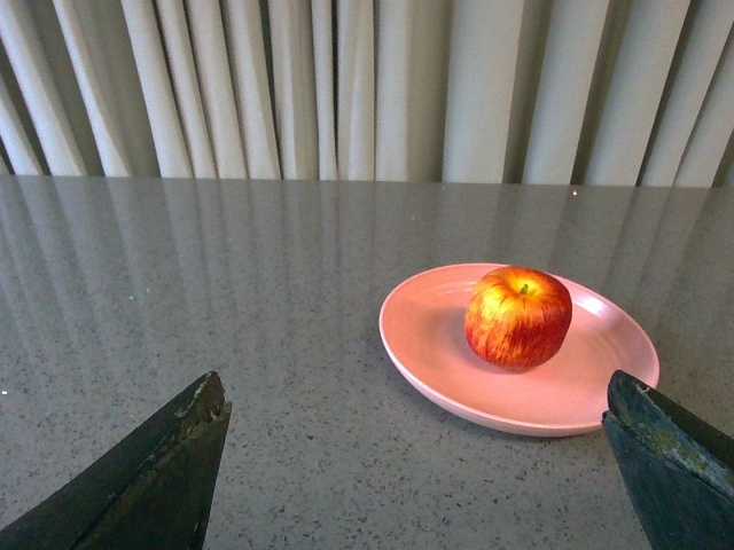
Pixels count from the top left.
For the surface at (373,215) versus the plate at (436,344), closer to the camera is the plate at (436,344).
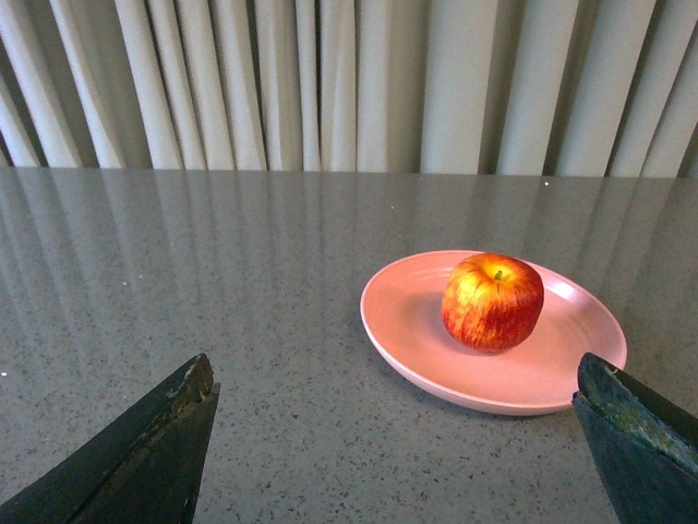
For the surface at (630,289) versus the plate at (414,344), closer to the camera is the plate at (414,344).
